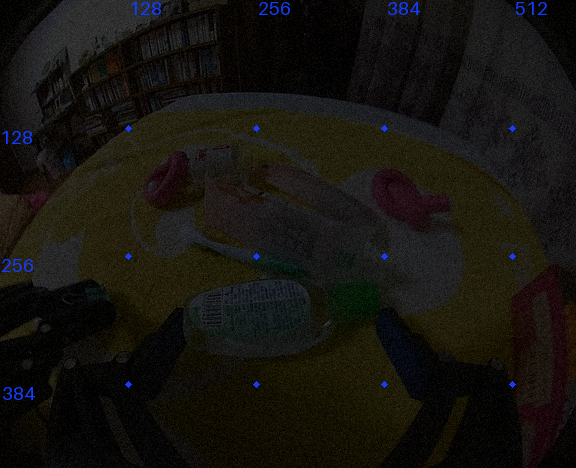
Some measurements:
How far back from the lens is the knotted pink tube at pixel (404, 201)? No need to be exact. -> approx. 156mm
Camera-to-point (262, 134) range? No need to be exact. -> approx. 261mm
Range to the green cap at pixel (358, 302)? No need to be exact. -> approx. 107mm
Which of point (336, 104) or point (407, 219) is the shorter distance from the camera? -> point (407, 219)
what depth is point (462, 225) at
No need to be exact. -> approx. 169mm
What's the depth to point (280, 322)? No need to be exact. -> approx. 98mm
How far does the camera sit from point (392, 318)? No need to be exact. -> approx. 94mm
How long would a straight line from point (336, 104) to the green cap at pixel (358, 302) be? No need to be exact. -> approx. 421mm
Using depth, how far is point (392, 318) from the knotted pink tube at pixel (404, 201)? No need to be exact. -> approx. 104mm
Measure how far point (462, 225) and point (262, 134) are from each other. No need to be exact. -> approx. 260mm
